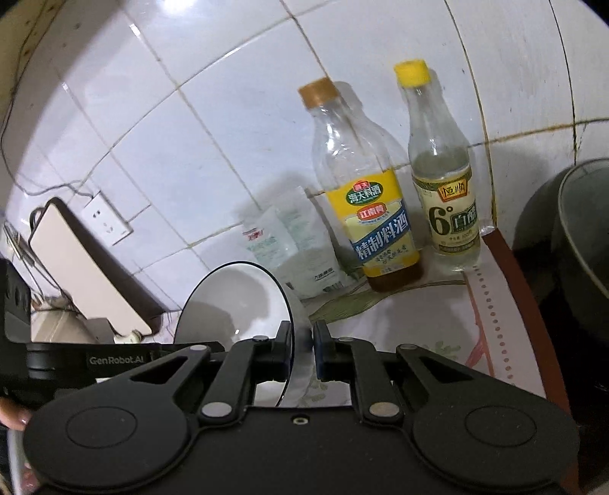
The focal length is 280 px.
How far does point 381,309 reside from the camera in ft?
1.109

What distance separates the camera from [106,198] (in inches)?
14.93

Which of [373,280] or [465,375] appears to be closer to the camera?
[465,375]

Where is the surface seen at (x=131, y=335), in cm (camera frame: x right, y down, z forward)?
(-38.2, 16.0, 54.4)

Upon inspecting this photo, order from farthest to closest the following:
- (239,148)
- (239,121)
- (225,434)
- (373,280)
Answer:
1. (373,280)
2. (239,148)
3. (239,121)
4. (225,434)

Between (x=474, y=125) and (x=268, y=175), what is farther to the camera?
(x=268, y=175)

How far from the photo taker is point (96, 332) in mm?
599

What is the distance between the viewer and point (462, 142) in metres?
0.226

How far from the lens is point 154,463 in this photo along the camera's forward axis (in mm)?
37

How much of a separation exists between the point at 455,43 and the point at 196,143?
31.9 cm

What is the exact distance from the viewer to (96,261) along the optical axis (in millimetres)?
451

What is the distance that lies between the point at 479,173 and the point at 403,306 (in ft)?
0.633

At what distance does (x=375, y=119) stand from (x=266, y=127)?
0.121 metres

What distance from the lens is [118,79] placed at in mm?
246

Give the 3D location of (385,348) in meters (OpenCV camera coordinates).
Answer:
(0.095, 0.094, 0.299)

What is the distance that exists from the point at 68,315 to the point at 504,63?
3.324ft

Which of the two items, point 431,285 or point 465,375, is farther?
point 431,285

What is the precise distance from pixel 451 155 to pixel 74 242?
61.9cm

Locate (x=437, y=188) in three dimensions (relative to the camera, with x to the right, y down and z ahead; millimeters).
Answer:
(135, -75, 250)

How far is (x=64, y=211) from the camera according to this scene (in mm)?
392

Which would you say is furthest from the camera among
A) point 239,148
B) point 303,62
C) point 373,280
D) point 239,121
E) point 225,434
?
point 373,280

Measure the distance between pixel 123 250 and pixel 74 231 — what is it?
0.116m

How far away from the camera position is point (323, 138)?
25.9 centimetres
